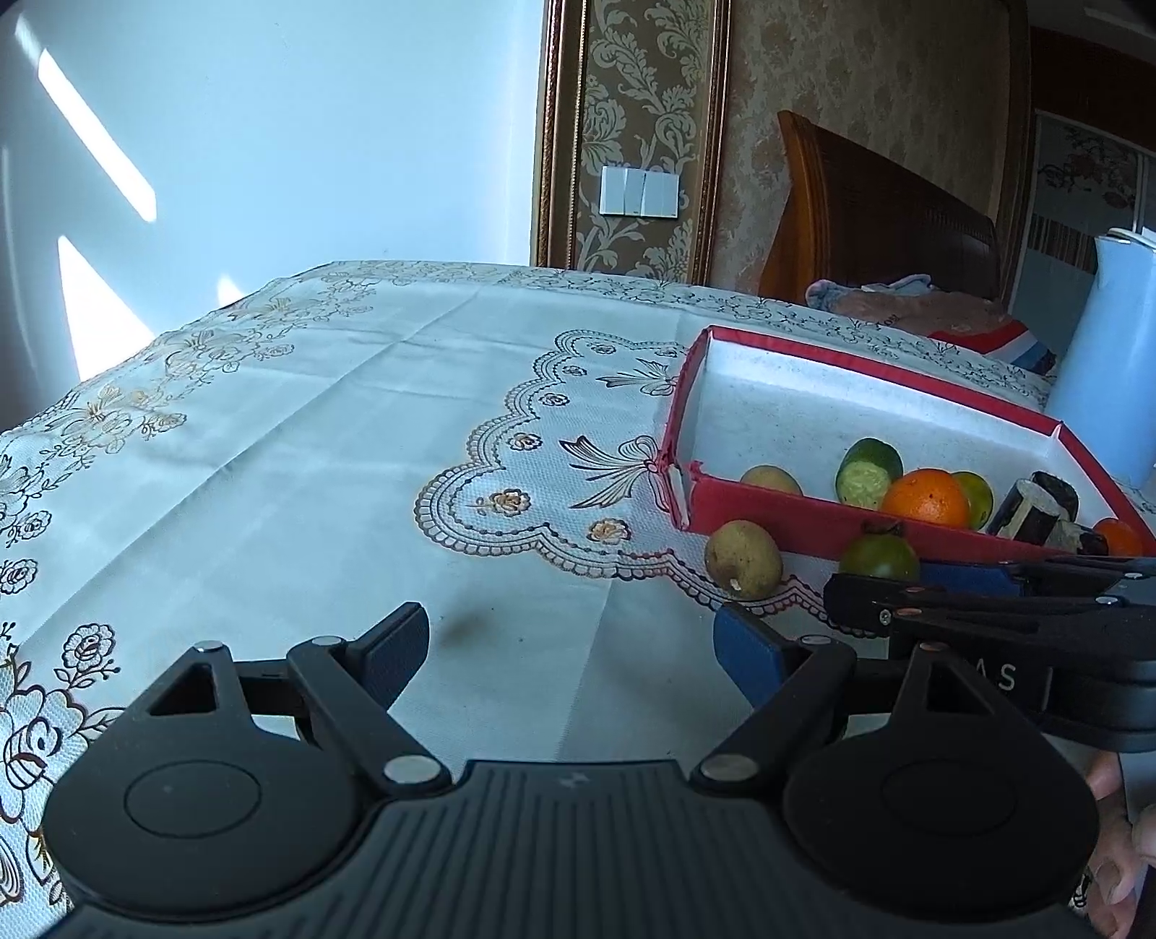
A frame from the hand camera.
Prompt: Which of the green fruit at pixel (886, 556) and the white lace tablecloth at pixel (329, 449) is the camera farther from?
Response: the white lace tablecloth

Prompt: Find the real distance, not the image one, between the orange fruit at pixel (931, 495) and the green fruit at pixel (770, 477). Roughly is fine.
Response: about 7 cm

